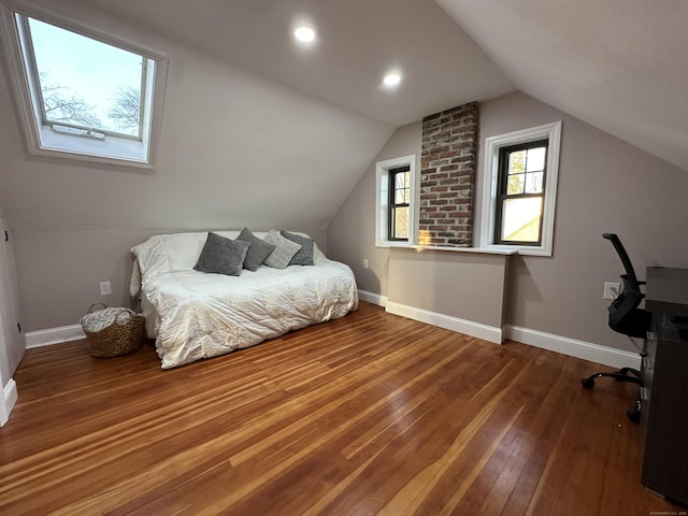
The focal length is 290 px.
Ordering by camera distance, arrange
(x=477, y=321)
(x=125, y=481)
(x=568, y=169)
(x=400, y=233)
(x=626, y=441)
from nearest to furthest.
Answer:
(x=125, y=481) < (x=626, y=441) < (x=568, y=169) < (x=477, y=321) < (x=400, y=233)

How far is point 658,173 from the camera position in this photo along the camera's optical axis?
2.03m

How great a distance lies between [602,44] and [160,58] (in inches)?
99.2

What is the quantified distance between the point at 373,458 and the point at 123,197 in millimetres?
3017

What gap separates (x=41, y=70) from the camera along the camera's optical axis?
194cm

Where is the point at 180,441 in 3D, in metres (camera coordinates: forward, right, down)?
(1.45, -0.84, 0.93)

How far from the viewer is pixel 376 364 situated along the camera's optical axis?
7.44 ft

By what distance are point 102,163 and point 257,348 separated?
206cm

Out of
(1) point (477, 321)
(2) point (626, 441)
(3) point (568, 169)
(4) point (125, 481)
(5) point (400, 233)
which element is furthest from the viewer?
(5) point (400, 233)

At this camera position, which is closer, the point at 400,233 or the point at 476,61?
the point at 476,61

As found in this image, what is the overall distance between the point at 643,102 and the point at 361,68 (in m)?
1.74

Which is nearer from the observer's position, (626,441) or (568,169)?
(626,441)

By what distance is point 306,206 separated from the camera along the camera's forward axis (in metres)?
4.14

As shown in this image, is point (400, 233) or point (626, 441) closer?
point (626, 441)

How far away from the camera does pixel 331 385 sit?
1.97 metres

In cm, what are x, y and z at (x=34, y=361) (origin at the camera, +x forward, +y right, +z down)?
(225, -244, 82)

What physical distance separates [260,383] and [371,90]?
2.64 metres

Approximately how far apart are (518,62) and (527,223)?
146 centimetres

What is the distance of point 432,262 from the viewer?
3170mm

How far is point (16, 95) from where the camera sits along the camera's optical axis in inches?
72.1

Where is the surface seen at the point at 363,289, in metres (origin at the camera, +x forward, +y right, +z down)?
(4.26, 0.30, 0.47)

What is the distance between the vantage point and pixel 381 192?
152 inches

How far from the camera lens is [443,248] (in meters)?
3.02
